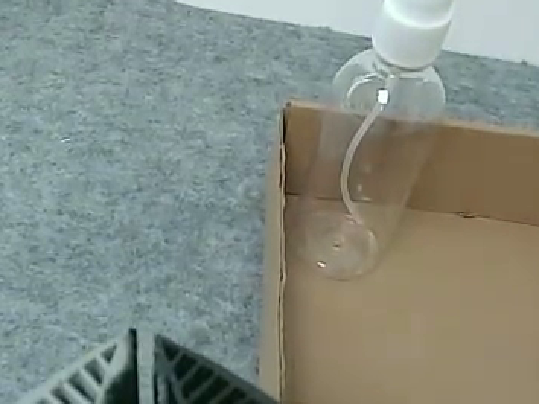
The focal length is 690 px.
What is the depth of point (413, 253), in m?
0.320
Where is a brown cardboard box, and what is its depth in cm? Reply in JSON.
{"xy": [515, 359], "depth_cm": 28.7}
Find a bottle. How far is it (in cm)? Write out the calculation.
Location: (373, 144)
Opposite edges: (334, 85), (439, 115)
Size in pixels = sqrt((439 - 334)^2 + (115 - 85)^2) = 109 px
Physical size ≈ 4.0 cm
Depth = focal length * physical size / size in pixels = 690 * 4.0 / 109 = 25.3 cm
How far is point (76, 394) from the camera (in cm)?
10.8
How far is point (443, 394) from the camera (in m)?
0.273
